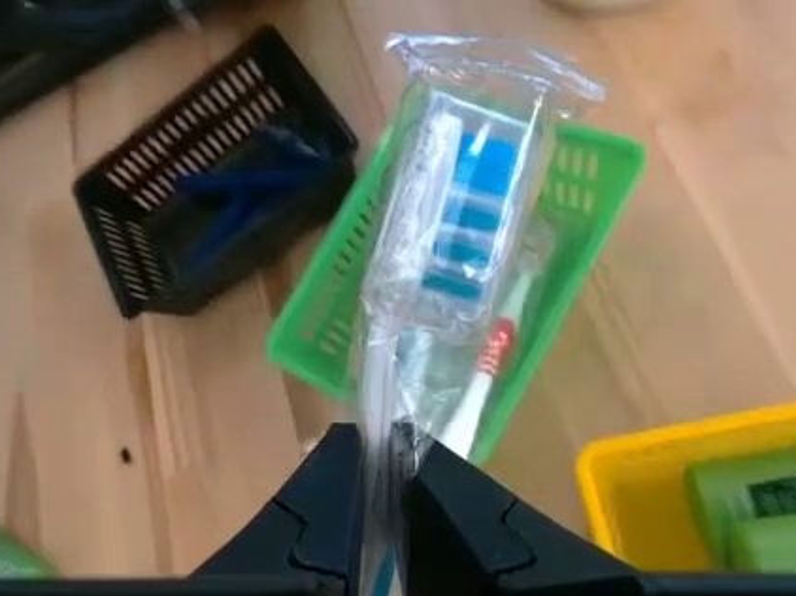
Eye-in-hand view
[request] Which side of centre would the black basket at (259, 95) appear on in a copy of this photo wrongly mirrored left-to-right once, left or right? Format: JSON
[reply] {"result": "right"}
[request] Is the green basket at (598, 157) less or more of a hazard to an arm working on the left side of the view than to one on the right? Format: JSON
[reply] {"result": "less"}
